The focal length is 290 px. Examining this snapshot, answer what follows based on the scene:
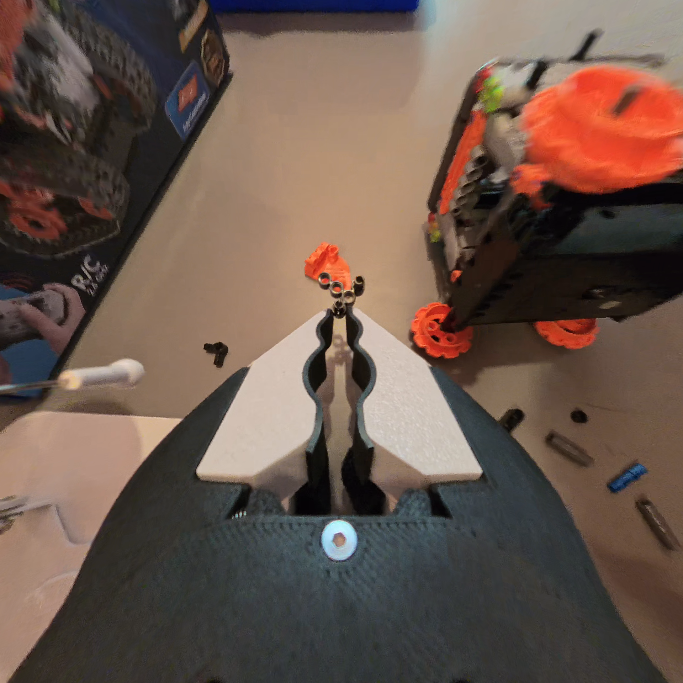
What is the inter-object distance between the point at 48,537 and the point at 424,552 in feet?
0.75

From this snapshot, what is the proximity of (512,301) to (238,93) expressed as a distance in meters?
0.30

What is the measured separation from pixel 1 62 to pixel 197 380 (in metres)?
0.18

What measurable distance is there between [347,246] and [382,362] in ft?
0.48

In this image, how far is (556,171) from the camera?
0.246ft

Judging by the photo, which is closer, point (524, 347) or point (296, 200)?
point (524, 347)

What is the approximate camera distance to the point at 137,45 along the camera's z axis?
184 millimetres

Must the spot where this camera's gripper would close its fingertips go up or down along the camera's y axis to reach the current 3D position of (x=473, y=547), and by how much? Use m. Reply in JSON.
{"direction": "down", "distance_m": 0.050}

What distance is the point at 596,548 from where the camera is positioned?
0.16 metres

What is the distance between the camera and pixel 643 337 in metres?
0.19

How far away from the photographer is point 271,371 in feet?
0.30

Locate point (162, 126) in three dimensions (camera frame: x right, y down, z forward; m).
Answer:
(-0.134, -0.161, 0.215)

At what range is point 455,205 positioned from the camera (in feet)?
0.54

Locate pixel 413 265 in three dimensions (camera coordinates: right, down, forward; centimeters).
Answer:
(5.4, -5.6, 21.3)

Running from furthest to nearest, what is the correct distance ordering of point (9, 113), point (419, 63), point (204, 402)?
point (419, 63)
point (9, 113)
point (204, 402)

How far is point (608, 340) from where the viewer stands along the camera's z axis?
194mm

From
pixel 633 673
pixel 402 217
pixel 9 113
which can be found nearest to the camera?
pixel 633 673

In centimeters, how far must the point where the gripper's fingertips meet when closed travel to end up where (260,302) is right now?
8.2

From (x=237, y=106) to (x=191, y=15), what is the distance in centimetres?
5.8

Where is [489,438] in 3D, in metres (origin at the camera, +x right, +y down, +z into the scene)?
(0.037, 0.024, 0.071)

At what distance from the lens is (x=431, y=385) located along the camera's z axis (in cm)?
8.7

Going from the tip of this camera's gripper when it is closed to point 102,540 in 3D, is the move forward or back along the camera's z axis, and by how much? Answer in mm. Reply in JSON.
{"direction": "back", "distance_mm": 99}

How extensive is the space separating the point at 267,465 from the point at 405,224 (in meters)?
0.21

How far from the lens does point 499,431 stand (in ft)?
0.24

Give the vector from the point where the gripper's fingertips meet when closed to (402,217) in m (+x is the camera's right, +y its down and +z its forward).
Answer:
(0.047, -0.082, 0.072)

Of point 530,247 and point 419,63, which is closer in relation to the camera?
point 530,247

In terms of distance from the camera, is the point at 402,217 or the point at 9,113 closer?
the point at 9,113
